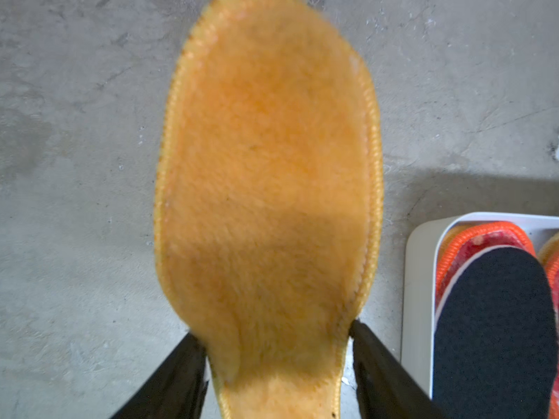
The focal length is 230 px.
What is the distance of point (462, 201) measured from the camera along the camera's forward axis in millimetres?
174

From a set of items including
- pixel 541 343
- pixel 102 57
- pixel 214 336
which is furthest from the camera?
pixel 102 57

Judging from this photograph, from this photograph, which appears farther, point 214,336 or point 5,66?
point 5,66

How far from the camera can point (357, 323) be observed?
92 millimetres

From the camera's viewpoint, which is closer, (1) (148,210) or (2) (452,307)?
(2) (452,307)

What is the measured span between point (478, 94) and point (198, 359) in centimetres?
24.2

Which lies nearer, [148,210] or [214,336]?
[214,336]

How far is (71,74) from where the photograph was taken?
16.1 centimetres

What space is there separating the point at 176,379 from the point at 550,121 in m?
0.29

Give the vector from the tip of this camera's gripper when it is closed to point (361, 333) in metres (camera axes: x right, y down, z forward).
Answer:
(0.029, -0.006, -0.009)

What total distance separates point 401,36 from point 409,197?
4.47 inches

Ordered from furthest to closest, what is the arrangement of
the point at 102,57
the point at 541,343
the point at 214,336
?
1. the point at 102,57
2. the point at 541,343
3. the point at 214,336

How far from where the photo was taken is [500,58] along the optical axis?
17.7cm

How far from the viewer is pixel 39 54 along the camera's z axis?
0.16 meters

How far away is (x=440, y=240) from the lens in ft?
0.46

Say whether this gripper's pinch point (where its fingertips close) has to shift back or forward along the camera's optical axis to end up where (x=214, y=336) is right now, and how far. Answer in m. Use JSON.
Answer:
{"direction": "back", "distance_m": 0.018}

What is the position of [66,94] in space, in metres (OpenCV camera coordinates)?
(-0.145, -0.074, 0.161)

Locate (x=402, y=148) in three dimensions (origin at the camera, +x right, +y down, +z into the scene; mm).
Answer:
(91, -43, 172)

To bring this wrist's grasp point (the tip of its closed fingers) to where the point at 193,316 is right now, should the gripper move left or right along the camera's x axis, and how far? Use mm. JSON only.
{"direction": "left", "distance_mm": 30}

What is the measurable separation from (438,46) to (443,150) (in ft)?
0.24

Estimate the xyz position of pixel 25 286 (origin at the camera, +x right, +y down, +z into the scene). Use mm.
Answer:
(-168, 48, 158)

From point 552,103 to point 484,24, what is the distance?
0.258 ft

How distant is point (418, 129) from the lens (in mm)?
173

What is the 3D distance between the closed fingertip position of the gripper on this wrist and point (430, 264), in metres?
0.11

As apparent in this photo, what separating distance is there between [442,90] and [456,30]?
46 millimetres

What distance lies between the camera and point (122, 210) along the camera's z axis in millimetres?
162

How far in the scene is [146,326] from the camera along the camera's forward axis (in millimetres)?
162
